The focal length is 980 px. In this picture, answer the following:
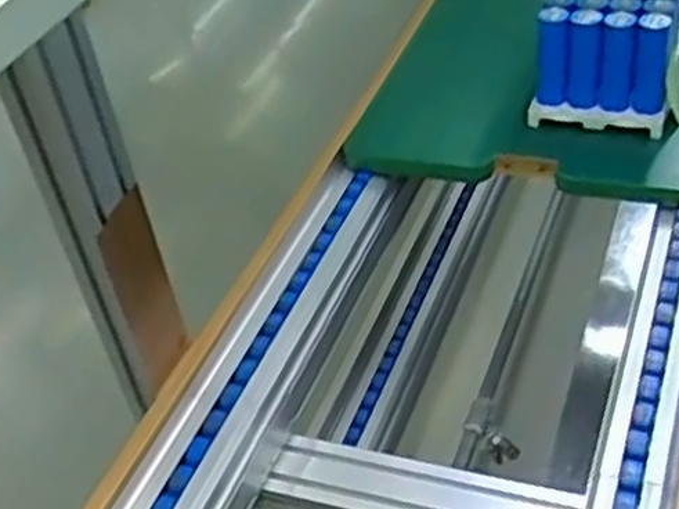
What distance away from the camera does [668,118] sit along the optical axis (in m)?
1.244

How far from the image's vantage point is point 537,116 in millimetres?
1308

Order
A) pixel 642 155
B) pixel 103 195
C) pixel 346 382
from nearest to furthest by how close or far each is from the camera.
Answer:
pixel 103 195 < pixel 642 155 < pixel 346 382

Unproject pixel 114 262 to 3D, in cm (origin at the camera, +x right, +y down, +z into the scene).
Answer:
(-21.2, 0.8, 94.2)

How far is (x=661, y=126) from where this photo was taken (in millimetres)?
1246

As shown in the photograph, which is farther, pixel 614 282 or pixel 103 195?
pixel 614 282

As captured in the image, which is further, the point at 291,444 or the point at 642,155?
the point at 642,155

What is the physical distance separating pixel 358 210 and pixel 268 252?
141 mm

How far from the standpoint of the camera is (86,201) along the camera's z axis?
0.894 meters

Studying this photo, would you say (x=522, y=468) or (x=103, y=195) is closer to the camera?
(x=103, y=195)

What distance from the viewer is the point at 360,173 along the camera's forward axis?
4.471ft

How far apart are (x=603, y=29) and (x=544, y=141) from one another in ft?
0.514

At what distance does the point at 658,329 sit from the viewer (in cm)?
104.1

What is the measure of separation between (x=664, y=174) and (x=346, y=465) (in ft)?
1.745

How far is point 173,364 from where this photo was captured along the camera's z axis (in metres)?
1.047

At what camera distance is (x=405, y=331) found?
1600 millimetres

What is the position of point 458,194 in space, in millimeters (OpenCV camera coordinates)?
(163, -82, 1345)

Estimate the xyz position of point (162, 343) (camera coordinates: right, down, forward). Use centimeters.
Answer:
(-18.1, 9.2, 101.6)

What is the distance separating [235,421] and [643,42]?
0.673m

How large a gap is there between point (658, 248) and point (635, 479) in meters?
0.417

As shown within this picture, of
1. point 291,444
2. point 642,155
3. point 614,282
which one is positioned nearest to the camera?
point 291,444

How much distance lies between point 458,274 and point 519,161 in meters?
0.325

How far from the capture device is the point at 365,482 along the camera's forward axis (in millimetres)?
1062
